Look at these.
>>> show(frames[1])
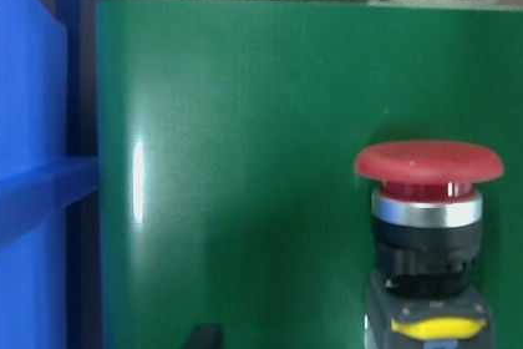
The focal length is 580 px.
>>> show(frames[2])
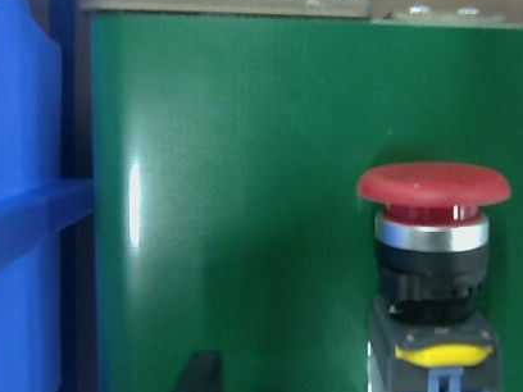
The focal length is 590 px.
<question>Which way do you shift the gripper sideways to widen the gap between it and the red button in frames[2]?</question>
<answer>left</answer>
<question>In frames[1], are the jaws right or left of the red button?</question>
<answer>left</answer>
